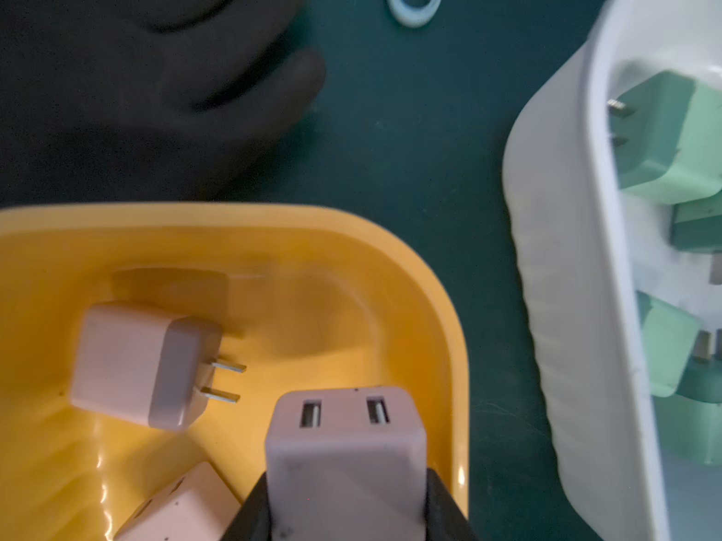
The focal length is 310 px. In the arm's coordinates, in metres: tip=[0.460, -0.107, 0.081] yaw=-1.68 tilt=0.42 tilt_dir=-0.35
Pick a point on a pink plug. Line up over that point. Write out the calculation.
Pink plug: at (344, 459)
Going straight down, the gripper lands at: (349, 470)
Offset right in the image ≈ -0.003 m
Offset up in the image ≈ 0.017 m
Image right, in the arm's axes = (cos(yaw), sin(yaw)) = (cos(-1.68), sin(-1.68)) = (-0.109, -0.994)
Image up, in the arm's axes = (-sin(yaw), cos(yaw)) = (0.994, -0.109)
Move = offset right × image right + offset up × image up = -0.003 × (-0.109, -0.994) + 0.017 × (0.994, -0.109) = (0.017, 0.001) m
Target = tip + move = (0.460, -0.107) + (0.017, 0.001) = (0.477, -0.106) m
Length of the move = √(0.017² + 0.001²) = 0.017 m
Lined up before moving (within 0.02 m)? 0.017 < 0.02, so yes
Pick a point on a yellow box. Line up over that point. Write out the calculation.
Yellow box: at (198, 215)
Going straight down, the gripper lands at: (349, 470)
Offset right in the image ≈ -0.041 m
Offset up in the image ≈ 0.072 m
Image right, in the arm's axes = (cos(yaw), sin(yaw)) = (cos(-1.68), sin(-1.68)) = (-0.109, -0.994)
Image up, in the arm's axes = (-sin(yaw), cos(yaw)) = (0.994, -0.109)
Move = offset right × image right + offset up × image up = -0.041 × (-0.109, -0.994) + 0.072 × (0.994, -0.109) = (0.076, 0.033) m
Target = tip + move = (0.460, -0.107) + (0.076, 0.033) = (0.536, -0.074) m
Length of the move = √(0.076² + 0.033²) = 0.083 m
Lined up before moving (within 0.02 m)? 0.083 ≥ 0.02, so no
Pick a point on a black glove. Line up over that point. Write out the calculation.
Black glove: at (102, 95)
Going straight down, the gripper lands at: (349, 470)
Offset right in the image ≈ -0.082 m
Offset up in the image ≈ 0.116 m
Image right, in the arm's axes = (cos(yaw), sin(yaw)) = (cos(-1.68), sin(-1.68)) = (-0.109, -0.994)
Image up, in the arm's axes = (-sin(yaw), cos(yaw)) = (0.994, -0.109)
Move = offset right × image right + offset up × image up = -0.082 × (-0.109, -0.994) + 0.116 × (0.994, -0.109) = (0.124, 0.069) m
Target = tip + move = (0.460, -0.107) + (0.124, 0.069) = (0.584, -0.038) m
Length of the move = √(0.124² + 0.069²) = 0.142 m
Lined up before moving (within 0.02 m)? 0.142 ≥ 0.02, so no
